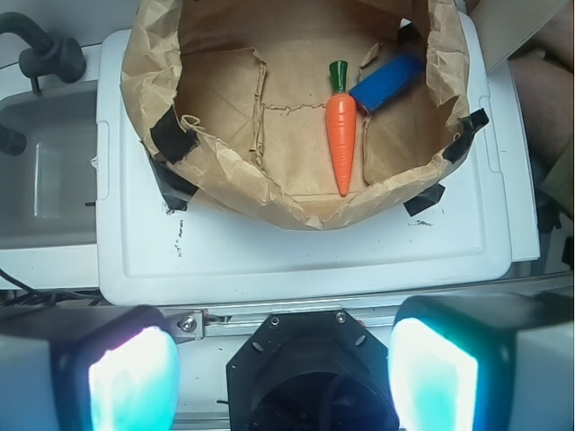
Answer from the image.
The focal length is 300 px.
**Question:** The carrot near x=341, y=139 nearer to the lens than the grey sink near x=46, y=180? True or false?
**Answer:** true

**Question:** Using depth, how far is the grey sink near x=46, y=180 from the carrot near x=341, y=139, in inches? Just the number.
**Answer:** 14.7

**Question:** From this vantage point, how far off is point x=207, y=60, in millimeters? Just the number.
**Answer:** 301

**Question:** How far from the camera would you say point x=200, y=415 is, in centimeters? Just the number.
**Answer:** 27.9

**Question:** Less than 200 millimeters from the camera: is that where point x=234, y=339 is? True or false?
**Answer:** false

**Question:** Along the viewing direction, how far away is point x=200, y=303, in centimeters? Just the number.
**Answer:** 28.7

